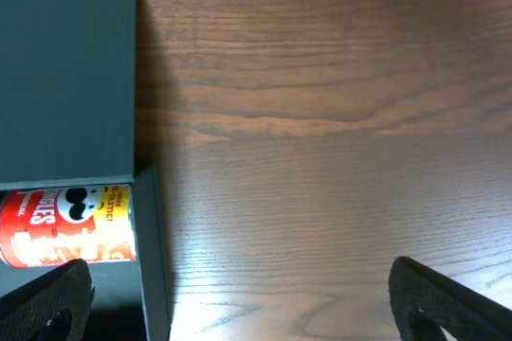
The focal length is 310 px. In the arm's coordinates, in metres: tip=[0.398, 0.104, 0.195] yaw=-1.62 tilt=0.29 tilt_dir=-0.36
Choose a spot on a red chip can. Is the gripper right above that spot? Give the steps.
Red chip can: at (62, 225)
Going straight down, the gripper lands at: (217, 173)
Offset right in the picture ≈ -0.115 m
Offset up in the picture ≈ -0.027 m
Picture right, in the arm's axes = (cos(yaw), sin(yaw)) = (cos(-1.62), sin(-1.62)) = (-0.049, -0.999)
Picture up, in the arm's axes = (-sin(yaw), cos(yaw)) = (0.999, -0.049)
Move = offset right * picture right + offset up * picture up = -0.115 * (-0.049, -0.999) + (-0.027) * (0.999, -0.049) = (-0.021, 0.116) m
New position = tip + move = (0.398, 0.104) + (-0.021, 0.116) = (0.377, 0.220) m
Length of the move = sqrt((-0.021)^2 + 0.116^2) = 0.118 m
Lined up (within 0.02 m)? 0.118 >= 0.02, so no
